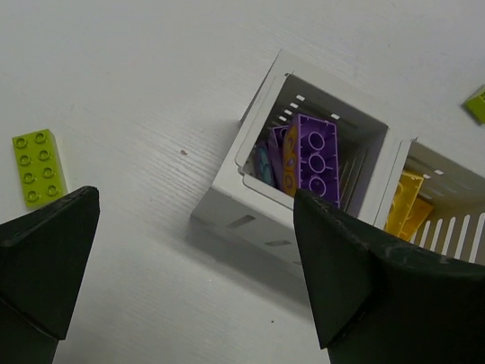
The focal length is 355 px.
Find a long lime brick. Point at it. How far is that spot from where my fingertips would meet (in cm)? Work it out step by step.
Where the fingertips would meet: at (194, 194), depth ≈ 14.9 cm
Long lime brick: at (39, 168), depth ≈ 30.2 cm
Ahead = object depth - fingertip depth = 30.2 - 14.9 = 15.3 cm
Right of the fingertips ≈ -13.9 cm
Down from the fingertips ≈ -0.5 cm
Straight-line distance = √(ahead² + right² + down²) = √(15.3² + (-13.9)² + (-0.5)²) = 20.7 cm
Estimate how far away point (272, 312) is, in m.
0.311
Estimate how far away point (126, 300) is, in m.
0.299
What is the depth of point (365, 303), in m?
0.080
